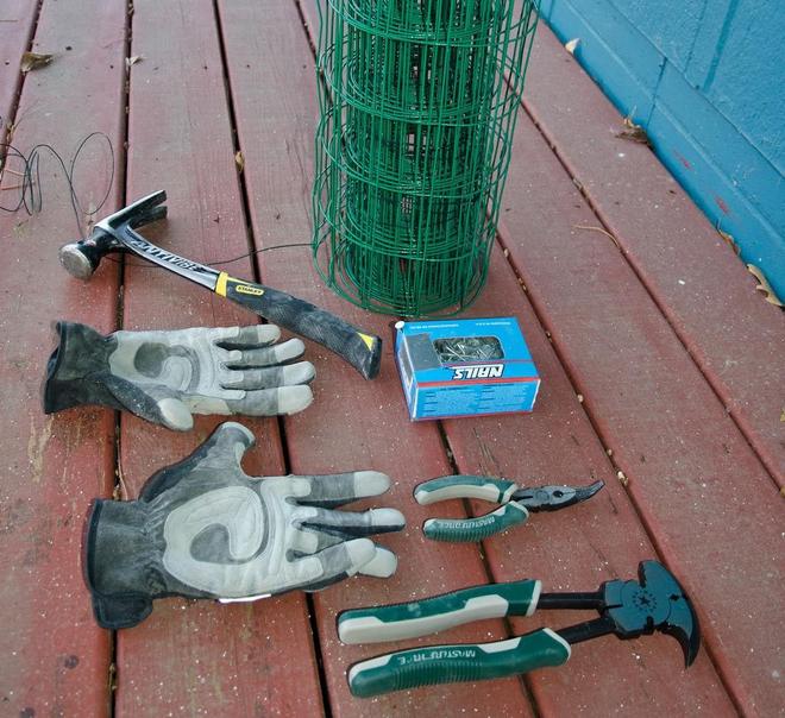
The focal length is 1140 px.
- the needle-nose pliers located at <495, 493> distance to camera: 912 mm.
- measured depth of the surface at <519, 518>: 898 mm.
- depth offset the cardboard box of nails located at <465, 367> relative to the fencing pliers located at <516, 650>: 142 mm.
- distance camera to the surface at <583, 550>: 910 mm.
